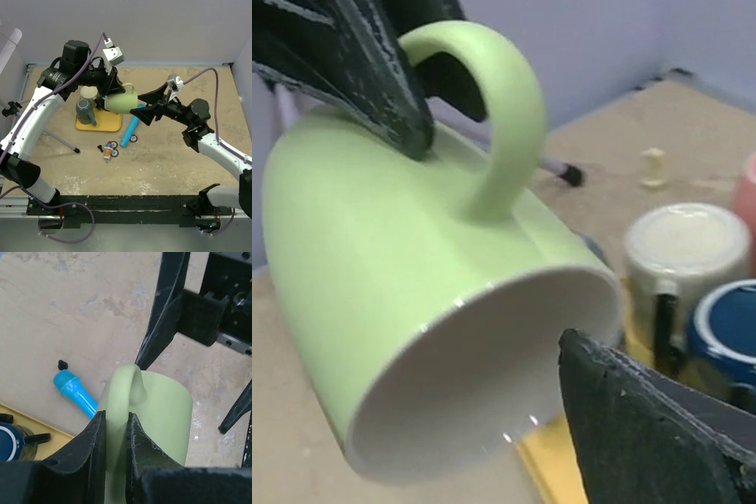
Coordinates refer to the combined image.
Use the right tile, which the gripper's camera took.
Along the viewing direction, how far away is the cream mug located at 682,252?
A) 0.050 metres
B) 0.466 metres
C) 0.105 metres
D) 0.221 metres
B) 0.466 metres
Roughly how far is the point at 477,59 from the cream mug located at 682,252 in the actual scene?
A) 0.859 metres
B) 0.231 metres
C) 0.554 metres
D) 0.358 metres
D) 0.358 metres
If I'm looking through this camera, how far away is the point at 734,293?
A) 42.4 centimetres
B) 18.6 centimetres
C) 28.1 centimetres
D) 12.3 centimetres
A) 42.4 centimetres
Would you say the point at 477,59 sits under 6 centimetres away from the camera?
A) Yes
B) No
B) No
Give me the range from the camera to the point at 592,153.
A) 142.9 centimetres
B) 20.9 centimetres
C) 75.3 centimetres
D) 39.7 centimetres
C) 75.3 centimetres
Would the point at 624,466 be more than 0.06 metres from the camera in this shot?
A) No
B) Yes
B) Yes
